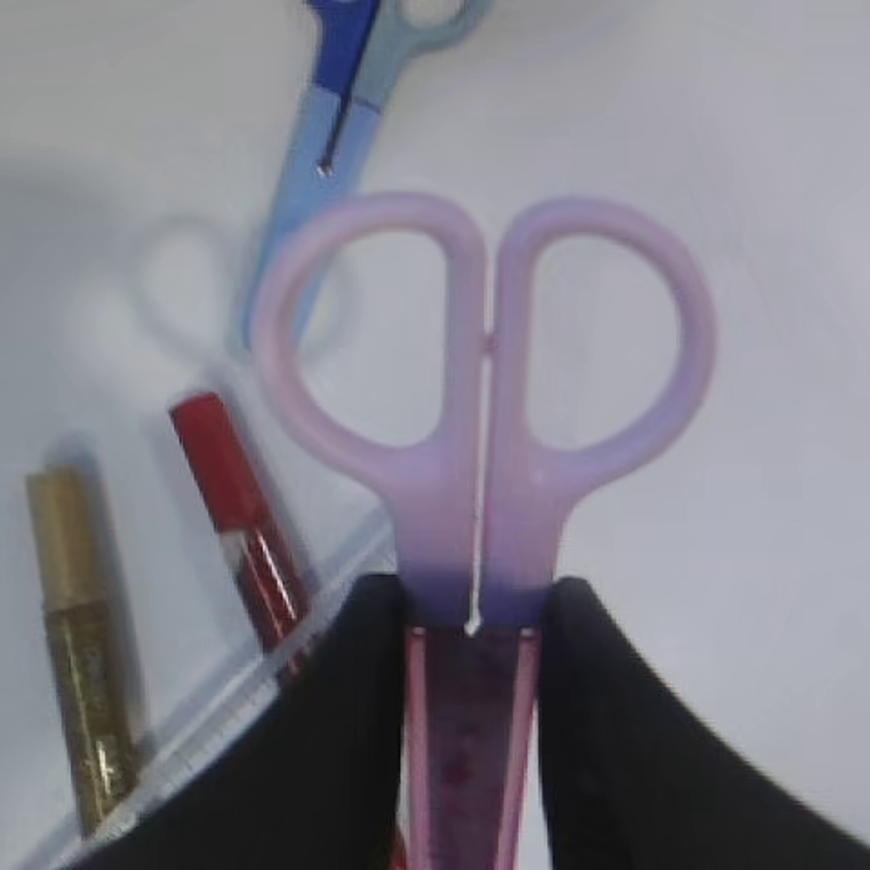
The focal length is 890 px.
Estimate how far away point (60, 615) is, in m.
0.210
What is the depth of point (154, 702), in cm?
22.2
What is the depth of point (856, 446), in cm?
24.3
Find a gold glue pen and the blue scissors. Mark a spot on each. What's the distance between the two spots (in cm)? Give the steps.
Gold glue pen: at (84, 653), depth ~ 21.1 cm
Blue scissors: at (348, 93), depth ~ 23.4 cm
Gap in the image plane ~ 15.2 cm
Depth gap = 23.4 - 21.1 = 2.3 cm
Straight-line distance = sqrt(gap in the image plane**2 + depth gap**2) = sqrt(15.2**2 + 2.3**2) = 15.4 cm
